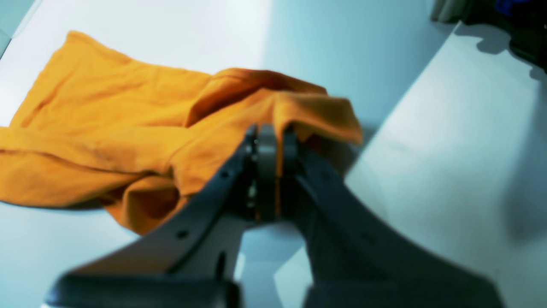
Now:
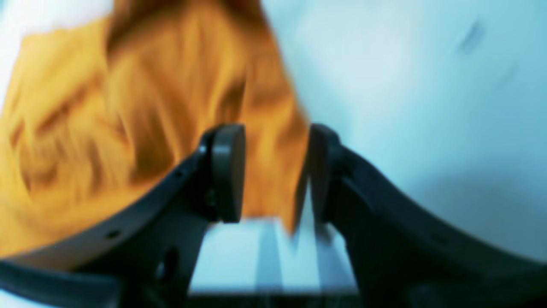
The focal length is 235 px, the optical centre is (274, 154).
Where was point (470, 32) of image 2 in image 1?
out of view
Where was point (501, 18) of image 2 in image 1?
out of view
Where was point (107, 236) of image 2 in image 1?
on the gripper
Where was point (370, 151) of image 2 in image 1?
out of view
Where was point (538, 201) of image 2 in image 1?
out of view
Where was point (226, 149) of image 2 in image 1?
moved
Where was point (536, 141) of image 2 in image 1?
out of view
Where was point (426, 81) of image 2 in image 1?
out of view
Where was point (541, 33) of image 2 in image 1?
out of view
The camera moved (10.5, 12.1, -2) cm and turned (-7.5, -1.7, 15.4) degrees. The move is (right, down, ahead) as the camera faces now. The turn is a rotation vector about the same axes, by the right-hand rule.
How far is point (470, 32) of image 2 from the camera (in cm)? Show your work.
Match in image 1: out of view, so can't triangulate
Depth ≈ 15.2 cm
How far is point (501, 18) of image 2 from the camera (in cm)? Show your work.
Match in image 1: out of view, so can't triangulate
Depth ≈ 14.7 cm
